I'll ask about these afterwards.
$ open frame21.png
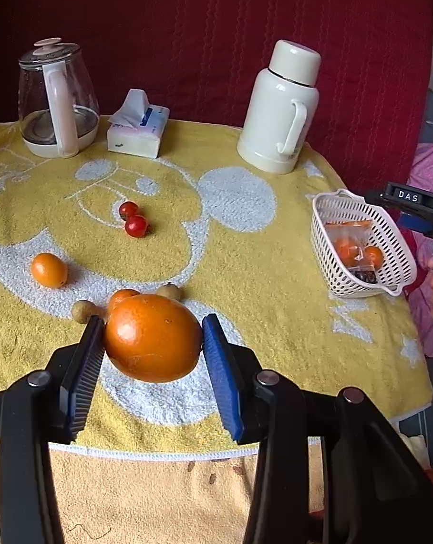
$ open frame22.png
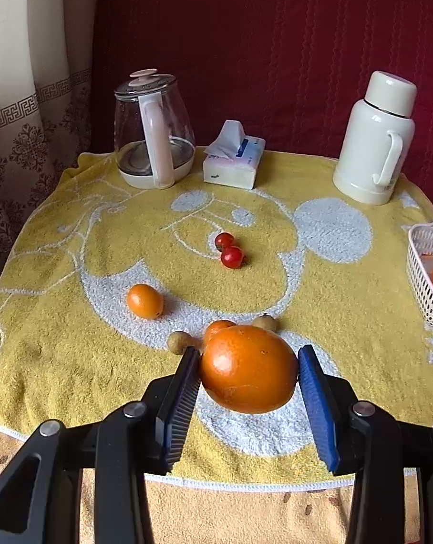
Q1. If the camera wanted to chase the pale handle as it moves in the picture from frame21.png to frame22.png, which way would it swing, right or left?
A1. Right

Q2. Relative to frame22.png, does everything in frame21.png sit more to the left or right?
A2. Left

